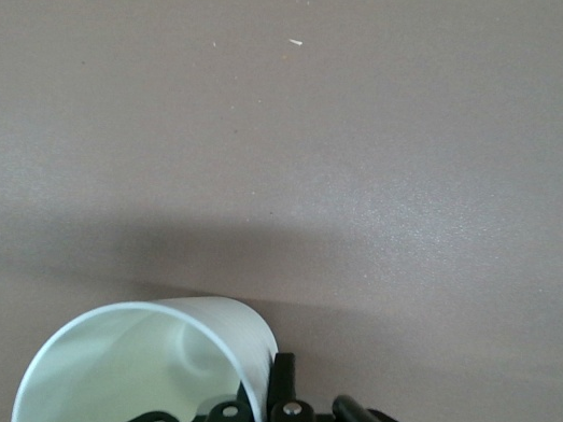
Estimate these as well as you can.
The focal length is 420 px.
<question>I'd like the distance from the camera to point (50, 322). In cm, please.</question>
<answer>approximately 19.7 cm</answer>
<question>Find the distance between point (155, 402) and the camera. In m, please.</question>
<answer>approximately 0.180 m</answer>
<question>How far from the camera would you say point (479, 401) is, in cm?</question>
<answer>approximately 18.7 cm</answer>
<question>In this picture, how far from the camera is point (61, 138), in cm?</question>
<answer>approximately 20.3 cm</answer>
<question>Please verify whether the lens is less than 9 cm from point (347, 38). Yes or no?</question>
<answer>no</answer>
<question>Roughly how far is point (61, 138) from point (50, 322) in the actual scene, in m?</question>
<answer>approximately 0.088 m</answer>
